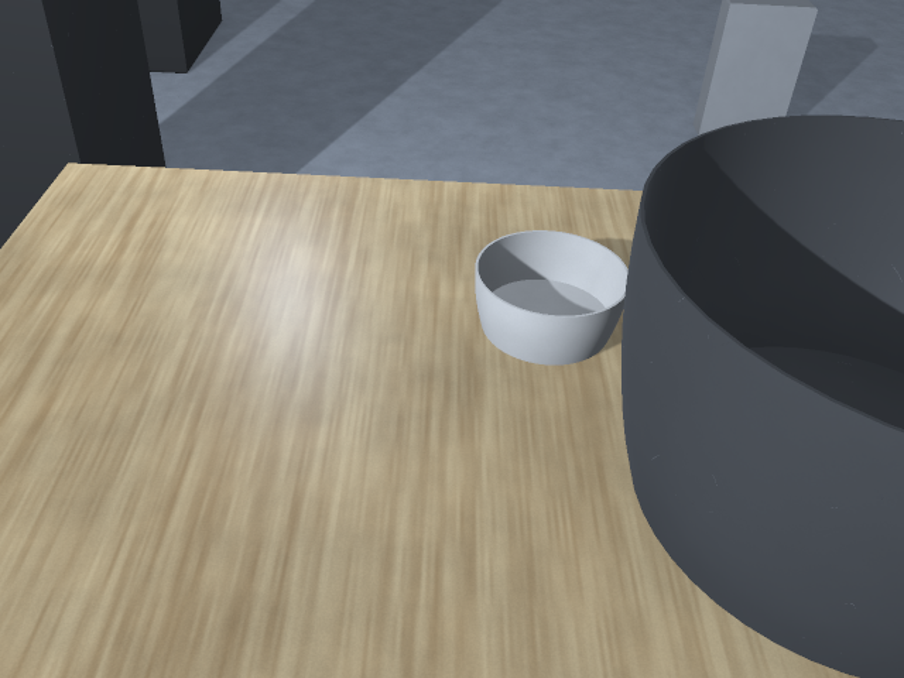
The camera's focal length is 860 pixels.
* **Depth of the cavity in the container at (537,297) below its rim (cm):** 2.8 centimetres
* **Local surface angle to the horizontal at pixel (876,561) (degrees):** 85°
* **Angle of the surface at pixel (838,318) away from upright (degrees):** 14°
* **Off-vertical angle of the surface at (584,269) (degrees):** 9°
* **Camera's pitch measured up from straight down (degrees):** 52°
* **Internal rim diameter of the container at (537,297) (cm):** 7.4 centimetres
